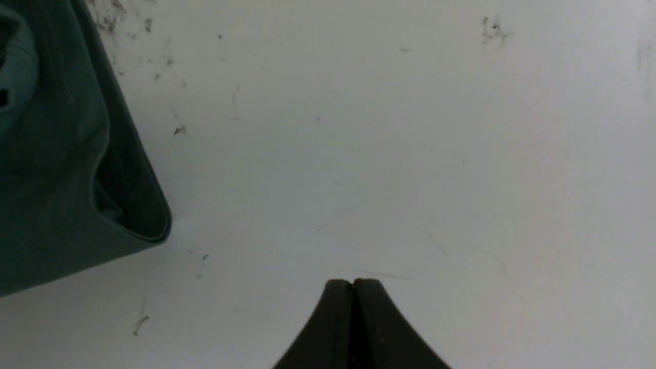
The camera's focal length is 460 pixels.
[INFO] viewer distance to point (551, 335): 0.249 metres
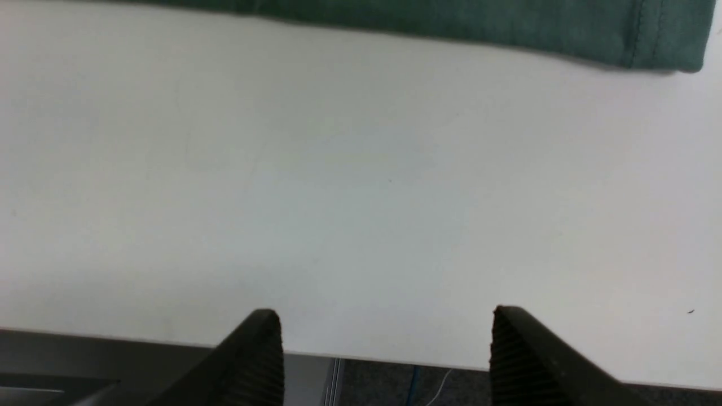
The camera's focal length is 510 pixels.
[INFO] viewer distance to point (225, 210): 0.184 metres
